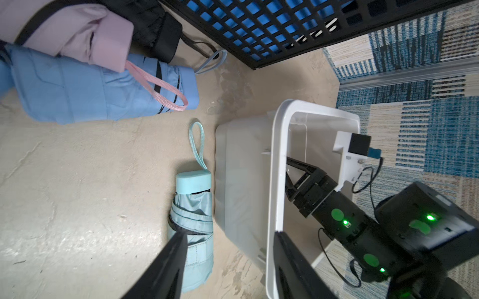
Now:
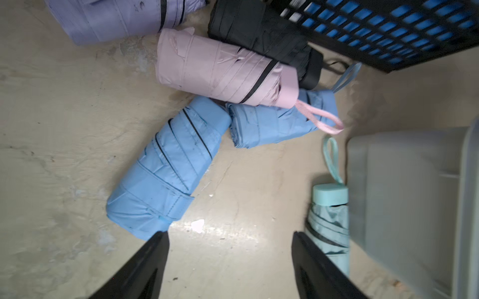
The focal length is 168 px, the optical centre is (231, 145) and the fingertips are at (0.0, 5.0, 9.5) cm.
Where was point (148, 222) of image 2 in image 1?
out of view
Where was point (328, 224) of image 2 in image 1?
[188, 214]
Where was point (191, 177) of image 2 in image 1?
out of view
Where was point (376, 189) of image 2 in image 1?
[232, 173]
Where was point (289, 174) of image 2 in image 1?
[146, 161]
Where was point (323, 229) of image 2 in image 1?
[183, 219]
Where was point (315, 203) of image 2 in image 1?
[177, 192]
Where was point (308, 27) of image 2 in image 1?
out of view
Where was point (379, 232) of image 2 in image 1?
[233, 213]
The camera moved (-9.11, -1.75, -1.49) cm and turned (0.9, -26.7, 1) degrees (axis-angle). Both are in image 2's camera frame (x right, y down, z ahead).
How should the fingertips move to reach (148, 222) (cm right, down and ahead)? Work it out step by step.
Match in image 1: out of view, so can't triangulate
Estimated depth ≈ 17.0 cm
Right of the camera ≈ -8.5 cm
Down from the camera ≈ 7.4 cm
From the fingertips = (right, down, depth) − fingertips = (-8.5, 7.4, 17.0) − (0.0, 5.0, 9.5) = (-8.5, 2.4, 7.5) cm
Between the fingers? no
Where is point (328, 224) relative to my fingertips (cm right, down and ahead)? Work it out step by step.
Match in image 1: (188, 214)
Lens distortion: small
Corrected for the turn = (188, 214) rotated by (-0.9, 26.7, -1) degrees = (269, 217)
Shift in x = 269 − 328 = -59 px
Pixels from centre = 269 − 231 = 38 px
Depth = (focal length × move right − pixels from centre × move ahead) ÷ shift = (168 × (-9.11) − 38 × (-1.49)) ÷ (-59) = (-1530.48 − (-56.62)) ÷ (-59) = -1473.86 ÷ (-59) = 25.0 cm
Right of the camera ≈ 14.5 cm
Down from the camera ≈ 11.1 cm
From the fingertips = (right, down, depth) − fingertips = (14.5, 11.1, 25.0) − (0.0, 5.0, 9.5) = (14.5, 6.1, 15.5) cm
Between the fingers? no
